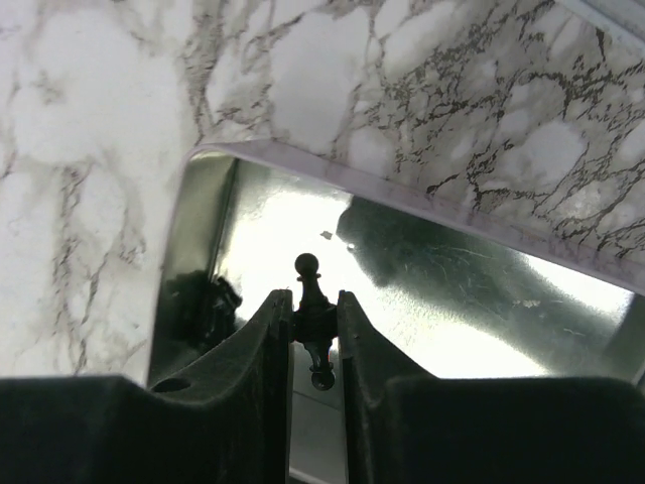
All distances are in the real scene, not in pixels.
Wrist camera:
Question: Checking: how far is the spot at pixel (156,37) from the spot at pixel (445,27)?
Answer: About 123 millimeters

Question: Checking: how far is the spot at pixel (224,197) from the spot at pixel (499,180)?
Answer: About 117 millimeters

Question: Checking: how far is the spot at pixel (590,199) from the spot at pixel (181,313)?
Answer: About 174 millimeters

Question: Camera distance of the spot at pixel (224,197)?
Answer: About 196 millimeters

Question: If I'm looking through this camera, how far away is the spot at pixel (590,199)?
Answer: About 167 millimeters

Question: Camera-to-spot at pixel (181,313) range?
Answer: About 192 millimeters

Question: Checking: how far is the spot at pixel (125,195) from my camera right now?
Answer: About 216 millimeters

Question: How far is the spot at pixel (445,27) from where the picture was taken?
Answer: About 164 millimeters

